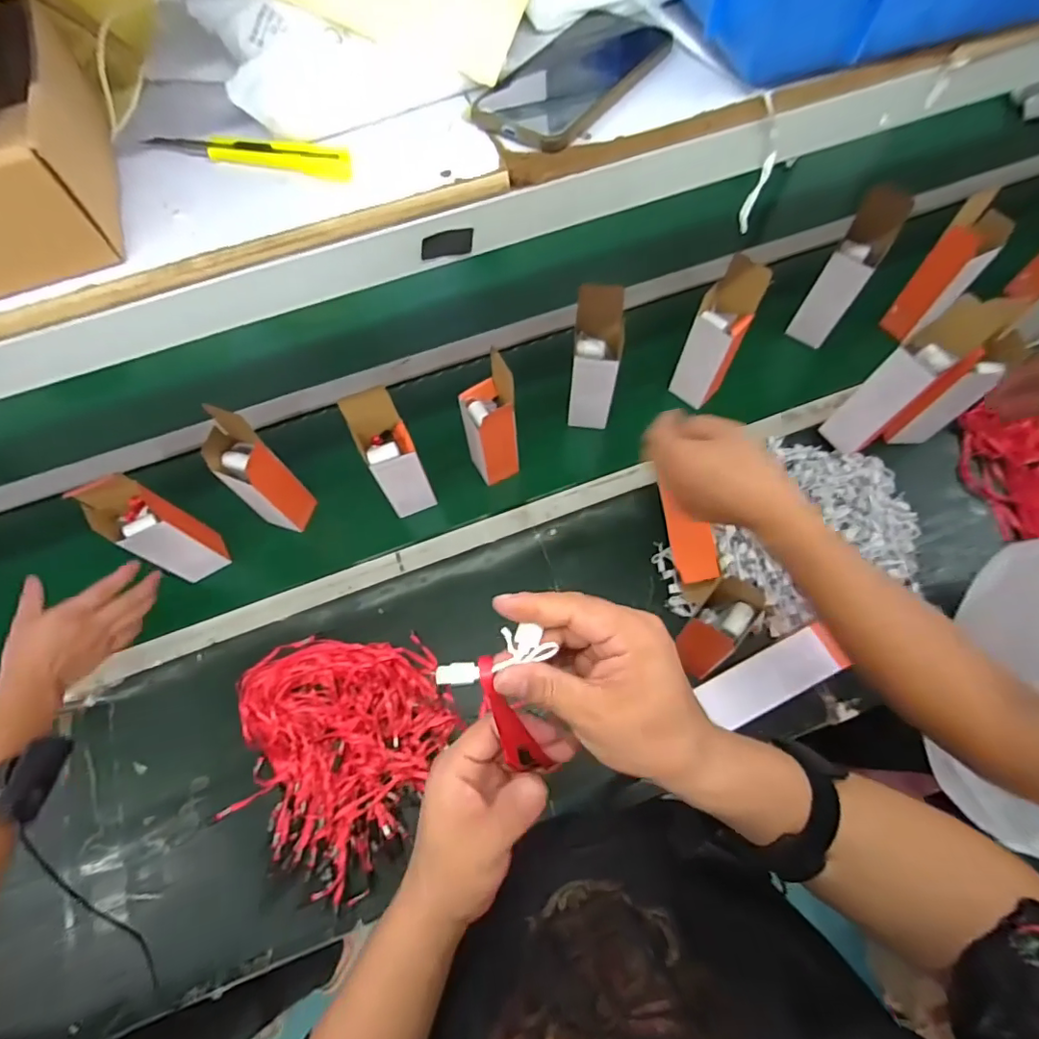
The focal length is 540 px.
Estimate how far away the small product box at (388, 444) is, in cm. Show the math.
Opposite edges: (361, 392), (416, 513)
Physical span parallel to the image plane ≈ 19.1 cm
Span in pixels = √((416 - 361)² + (513 - 392)²) = 133 px
Distance = focal length · physical span / span in pixels = 540 · 19.1 / 133 = 77.5 cm
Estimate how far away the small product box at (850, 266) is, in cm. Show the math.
Opposite edges: (898, 187), (804, 345)
Physical span parallel to the image plane ≈ 29.6 cm
Span in pixels = √((898 - 804)² + (345 - 187)²) = 184 px
Distance = focal length · physical span / span in pixels = 540 · 29.6 / 184 = 86.9 cm
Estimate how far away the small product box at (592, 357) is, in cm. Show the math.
Opposite edges: (603, 284), (591, 429)
Physical span parallel to the image plane ≈ 21.8 cm
Span in pixels = √((603 - 591)² + (429 - 284)²) = 145 px
Distance = focal length · physical span / span in pixels = 540 · 21.8 / 145 = 81.2 cm
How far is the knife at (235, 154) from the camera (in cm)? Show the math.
Opposite edges: (147, 139), (353, 172)
Physical span parallel to the image plane ≈ 14.2 cm
Span in pixels = √((353 - 147)² + (172 - 139)²) = 209 px
Distance = focal length · physical span / span in pixels = 540 · 14.2 / 209 = 36.7 cm
